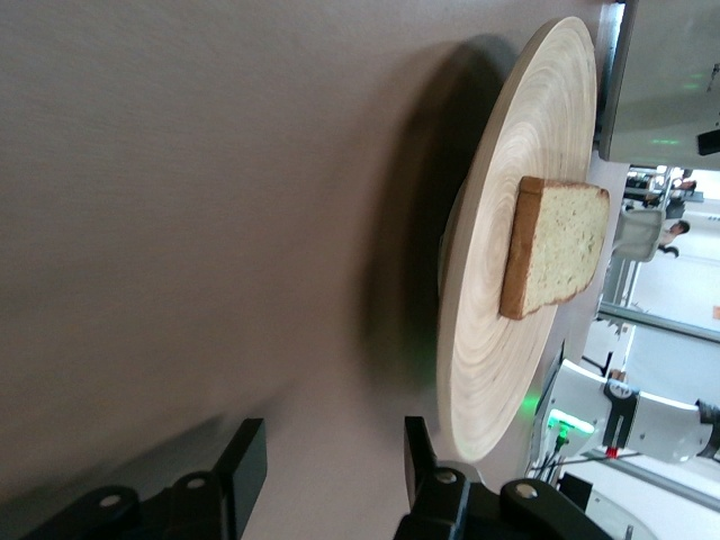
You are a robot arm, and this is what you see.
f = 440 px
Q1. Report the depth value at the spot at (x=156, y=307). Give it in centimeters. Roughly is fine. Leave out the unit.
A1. 12

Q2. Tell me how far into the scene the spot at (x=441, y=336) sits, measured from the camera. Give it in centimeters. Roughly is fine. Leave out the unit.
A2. 19

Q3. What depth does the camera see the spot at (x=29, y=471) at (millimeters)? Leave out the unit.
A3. 105

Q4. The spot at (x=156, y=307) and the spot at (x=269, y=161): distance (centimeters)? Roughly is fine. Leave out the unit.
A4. 6

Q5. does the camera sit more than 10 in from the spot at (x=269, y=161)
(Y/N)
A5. N

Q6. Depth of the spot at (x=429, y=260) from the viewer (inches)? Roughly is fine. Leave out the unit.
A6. 10

